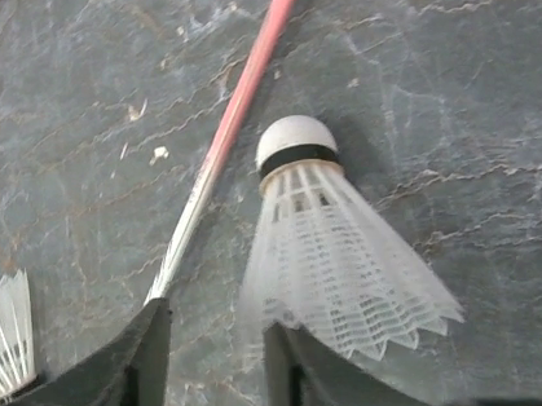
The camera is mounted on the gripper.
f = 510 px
- Is it point (69, 75) or point (349, 212) that's closer to the camera? Reply in plain English.
- Weighing point (69, 75) against point (349, 212) for camera distance, the nearer is point (349, 212).
- From where the camera sits, does point (251, 48) lie nearer than point (12, 261)?
- Yes.
- Depth estimate for point (102, 237), please. Reply in plain English.
- From the lens, point (102, 237) is about 9.4 inches away.
- In this picture, how far from the camera is point (309, 402)? Reply in plain English.
- Seen from the camera, point (309, 402) lies at a depth of 3.2 inches.
